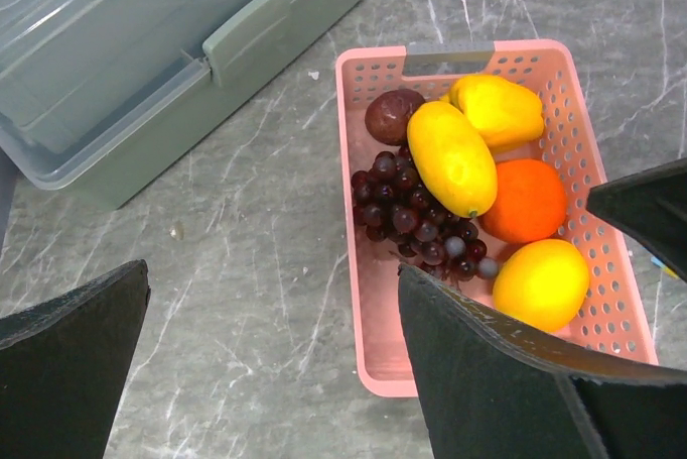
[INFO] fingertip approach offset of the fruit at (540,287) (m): 0.094
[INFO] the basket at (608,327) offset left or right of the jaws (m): right by 0.258
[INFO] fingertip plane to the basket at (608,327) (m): 0.070
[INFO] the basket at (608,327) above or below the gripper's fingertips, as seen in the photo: below
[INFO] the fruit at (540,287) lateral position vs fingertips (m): right by 0.203
